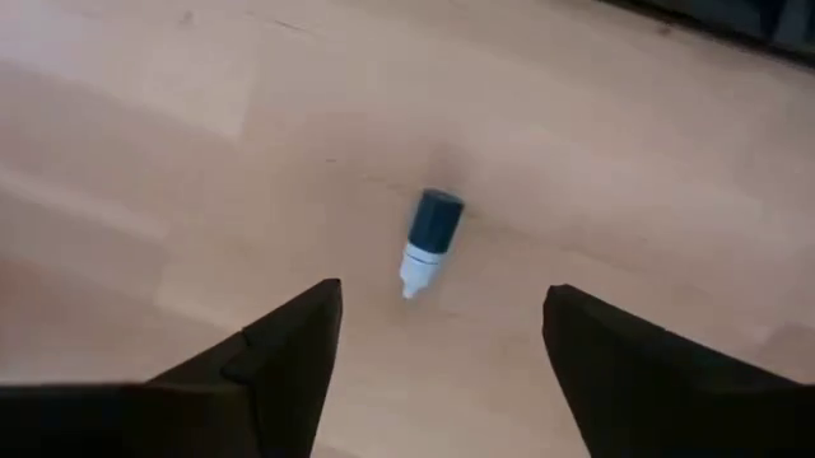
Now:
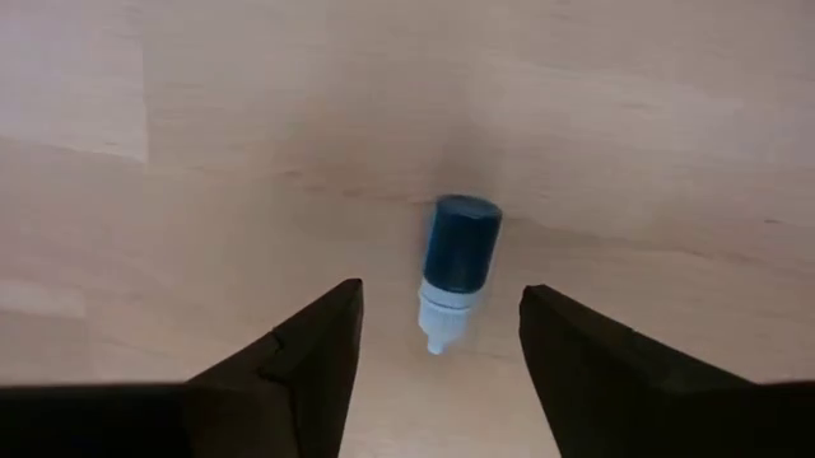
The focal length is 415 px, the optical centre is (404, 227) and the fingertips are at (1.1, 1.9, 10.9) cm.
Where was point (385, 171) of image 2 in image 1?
[391, 167]
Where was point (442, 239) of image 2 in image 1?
[424, 215]
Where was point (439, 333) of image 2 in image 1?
[414, 282]
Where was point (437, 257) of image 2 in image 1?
[419, 227]
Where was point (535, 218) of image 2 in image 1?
[487, 213]
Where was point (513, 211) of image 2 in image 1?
[473, 208]
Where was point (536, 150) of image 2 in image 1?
[493, 169]
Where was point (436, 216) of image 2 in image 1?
[421, 201]
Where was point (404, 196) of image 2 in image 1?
[400, 186]
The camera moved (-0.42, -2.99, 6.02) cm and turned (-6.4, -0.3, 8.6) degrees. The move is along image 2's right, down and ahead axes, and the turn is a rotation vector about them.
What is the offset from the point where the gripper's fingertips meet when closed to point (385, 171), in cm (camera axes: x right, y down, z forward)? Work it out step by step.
In image 1: (391, 167)
Lens distortion: small
With the camera's turn undone = (391, 167) rotated by (6.4, 0.3, -8.6) degrees = (380, 121)
Shift in y = 121 - 171 = -50 px
Pixels from centre = 121 - 227 = -106 px
Depth = (focal length * move down - pixels from centre * move ahead) / shift = (415 * (-2.99) - (-106) * 6.02) / (-50) = (-1240.85 - (-638.12)) / (-50) = -602.73 / (-50) = 12.1 cm
Right of the camera = (x - centre x) * depth / focal length = (385 - 404) * 12.1 / 415 = -0.6 cm
Down from the camera = (y - centre y) * depth / focal length = (171 - 227) * 12.1 / 415 = -1.6 cm
From the fingertips = (right, down, depth) - fingertips = (-0.6, -1.6, 12.1) - (1.1, 1.9, 10.9) = (-1.7, -3.5, 1.2) cm
Between the fingers? no
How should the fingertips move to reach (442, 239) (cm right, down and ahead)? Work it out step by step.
In image 1: (424, 215)
Lens distortion: small
With the camera's turn undone = (424, 215) rotated by (6.4, 0.3, -8.6) degrees = (421, 165)
Shift in y = 165 - 239 = -74 px
Pixels from centre = 165 - 227 = -62 px
Depth = (focal length * move down - pixels from centre * move ahead) / shift = (415 * (-2.99) - (-62) * 6.02) / (-74) = (-1240.85 - (-373.24)) / (-74) = -867.61 / (-74) = 11.7 cm
Right of the camera = (x - centre x) * depth / focal length = (442 - 404) * 11.7 / 415 = 1.1 cm
Down from the camera = (y - centre y) * depth / focal length = (239 - 227) * 11.7 / 415 = 0.3 cm
From the fingertips = (right, down, depth) - fingertips = (1.1, 0.3, 11.7) - (1.1, 1.9, 10.9) = (0.0, -1.6, 0.8) cm
Between the fingers? maybe
